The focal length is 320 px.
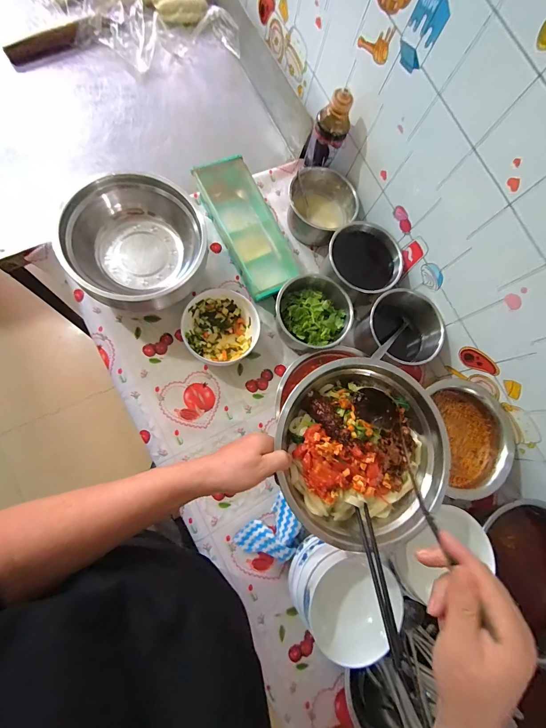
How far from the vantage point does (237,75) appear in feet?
2.778

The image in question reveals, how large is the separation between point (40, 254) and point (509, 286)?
871 mm

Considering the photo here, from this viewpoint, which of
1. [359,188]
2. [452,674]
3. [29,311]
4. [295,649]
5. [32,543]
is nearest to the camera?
[452,674]

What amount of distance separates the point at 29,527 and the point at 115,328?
41.3 centimetres

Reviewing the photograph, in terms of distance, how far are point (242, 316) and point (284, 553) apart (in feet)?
1.473

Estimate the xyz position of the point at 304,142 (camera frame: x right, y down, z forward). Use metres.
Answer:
(0.075, -0.530, 0.773)

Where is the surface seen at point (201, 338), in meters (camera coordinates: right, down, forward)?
(-0.141, -0.050, 0.642)

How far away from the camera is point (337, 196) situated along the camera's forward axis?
0.749 meters

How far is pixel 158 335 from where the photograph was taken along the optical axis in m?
0.650

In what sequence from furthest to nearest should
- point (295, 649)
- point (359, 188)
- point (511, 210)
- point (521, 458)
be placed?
1. point (359, 188)
2. point (521, 458)
3. point (295, 649)
4. point (511, 210)

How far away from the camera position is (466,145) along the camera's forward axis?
484 mm

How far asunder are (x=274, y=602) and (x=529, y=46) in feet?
2.873

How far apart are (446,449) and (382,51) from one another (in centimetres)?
64.9

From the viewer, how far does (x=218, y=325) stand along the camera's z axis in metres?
0.654

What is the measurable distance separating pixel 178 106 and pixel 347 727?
1314 mm

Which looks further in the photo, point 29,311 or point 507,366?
point 29,311

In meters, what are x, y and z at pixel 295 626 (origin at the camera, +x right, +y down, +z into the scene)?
(0.040, 0.470, 0.579)

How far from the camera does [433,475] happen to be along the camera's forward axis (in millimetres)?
456

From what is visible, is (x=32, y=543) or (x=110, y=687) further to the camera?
(x=32, y=543)

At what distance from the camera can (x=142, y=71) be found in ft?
2.576

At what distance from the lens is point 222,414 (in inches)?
25.18

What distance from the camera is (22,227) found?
0.660m

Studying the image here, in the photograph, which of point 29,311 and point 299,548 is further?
point 29,311
